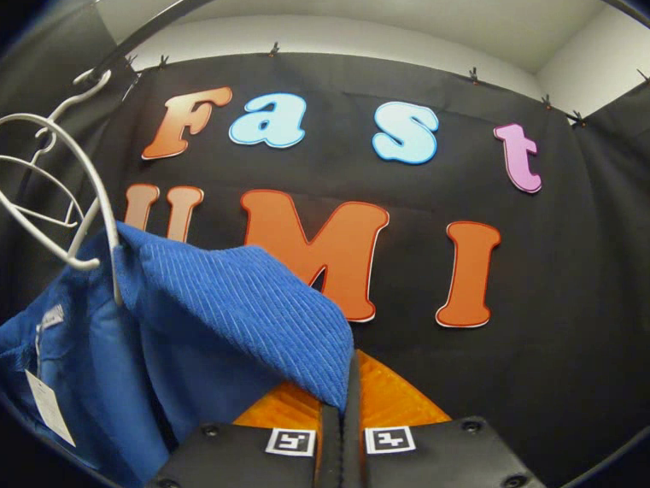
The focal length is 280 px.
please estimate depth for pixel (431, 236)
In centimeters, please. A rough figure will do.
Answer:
I'd say 61 centimeters.
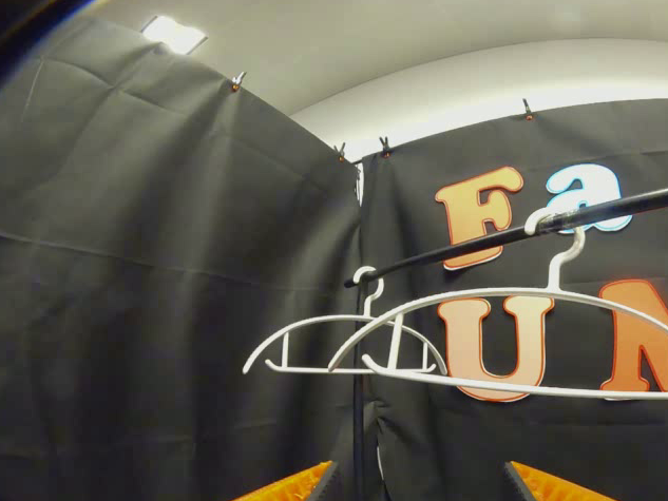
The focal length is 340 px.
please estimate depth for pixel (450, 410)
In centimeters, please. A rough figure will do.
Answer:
I'd say 72 centimeters.
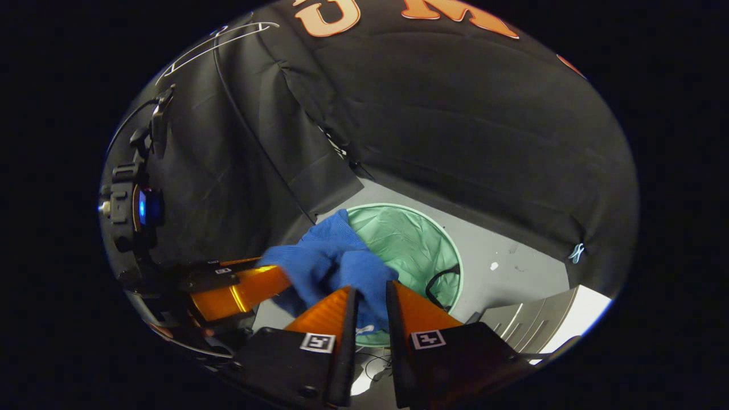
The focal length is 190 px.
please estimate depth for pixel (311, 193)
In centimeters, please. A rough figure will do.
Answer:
I'd say 109 centimeters.
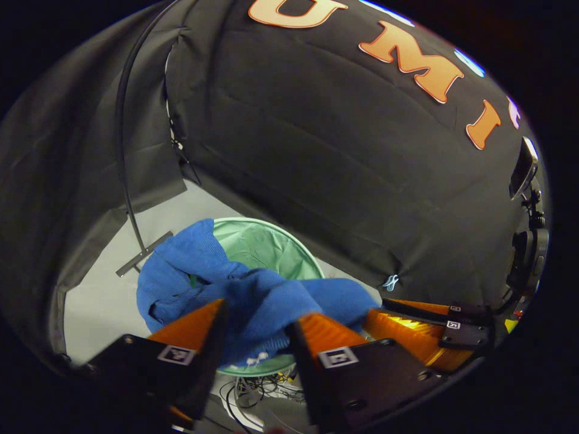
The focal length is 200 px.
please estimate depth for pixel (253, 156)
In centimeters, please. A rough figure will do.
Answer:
I'd say 71 centimeters.
